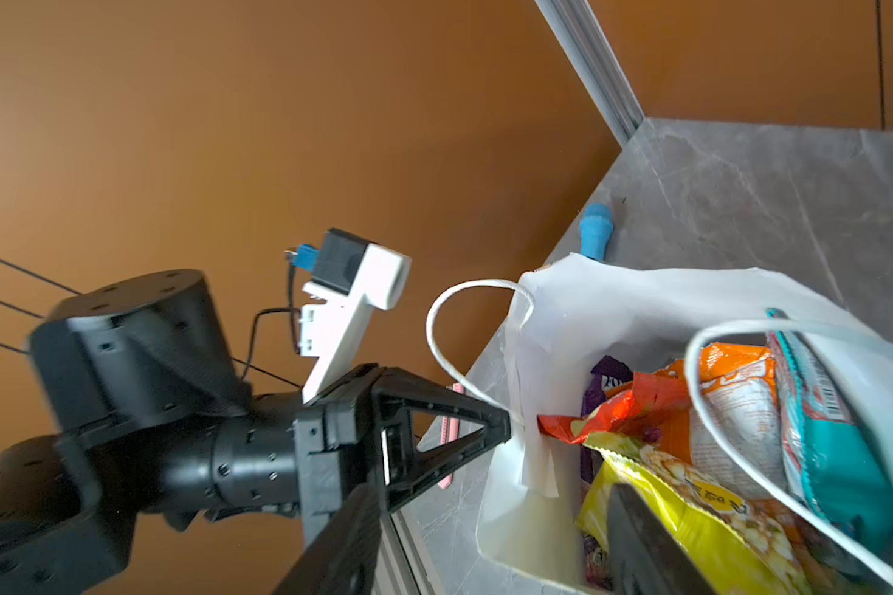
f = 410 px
Prompt: Need the left-right offset of the teal packet at 831,442 wrt the fingertips. Reply in plain English.
Response: Compared with the fingertips, the teal packet at 831,442 sits off to the side by 7.0 inches to the right.

Prompt: Report fingertip-to-yellow packet at 698,518 range. Reply in plain English.
Response: The distance from the fingertips to the yellow packet at 698,518 is 6.3 inches.

Prompt: Advance the TCP 6 inches along its approach direction: would it remain short of the teal packet at 831,442? Return a boolean.
Response: false

